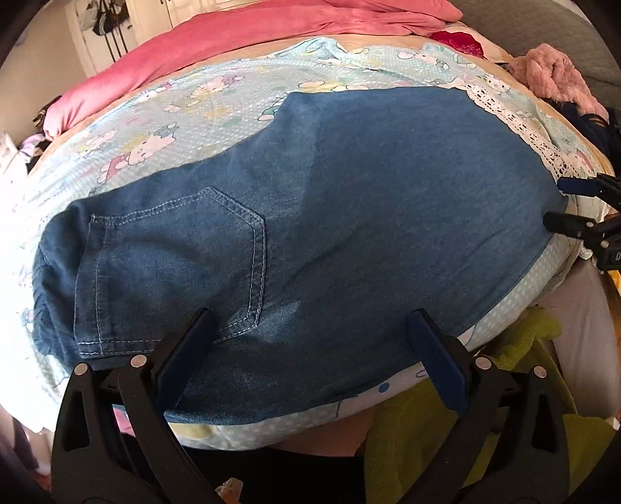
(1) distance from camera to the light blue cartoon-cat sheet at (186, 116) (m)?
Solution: About 0.245 meters.
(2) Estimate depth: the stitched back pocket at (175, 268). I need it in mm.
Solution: About 110 millimeters.
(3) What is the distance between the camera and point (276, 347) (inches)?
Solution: About 3.8 inches.
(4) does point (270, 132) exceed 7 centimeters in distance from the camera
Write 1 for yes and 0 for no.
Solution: 1
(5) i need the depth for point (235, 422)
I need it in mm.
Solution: About 84 millimeters.
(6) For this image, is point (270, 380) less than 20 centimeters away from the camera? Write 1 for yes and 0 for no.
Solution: 1
